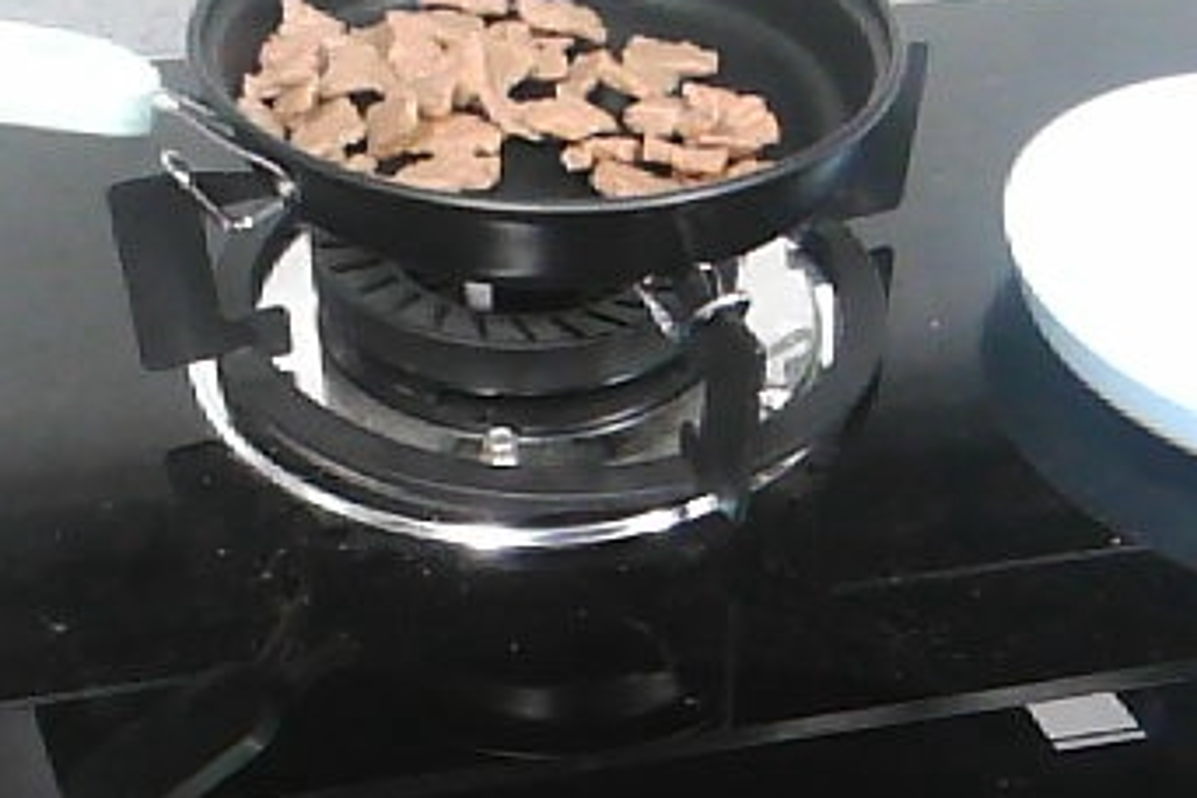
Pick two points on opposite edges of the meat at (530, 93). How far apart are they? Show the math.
Physical size ≈ 12.5 cm
Edges: (243, 81), (764, 103)
Size in the image = √((764 - 243)² + (103 - 81)²) = 521 px
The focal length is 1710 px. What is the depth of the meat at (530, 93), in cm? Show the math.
Distance from the camera = focal length × physical size / size in the image = 1710 × 12.5 / 521 = 41.0 cm
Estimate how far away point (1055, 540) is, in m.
0.409
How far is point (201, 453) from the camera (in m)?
0.428
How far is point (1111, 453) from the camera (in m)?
0.432
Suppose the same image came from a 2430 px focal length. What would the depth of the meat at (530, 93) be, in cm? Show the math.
Distance from the camera = focal length × physical size / size in the image = 2430 × 12.5 / 521 = 58.3 cm
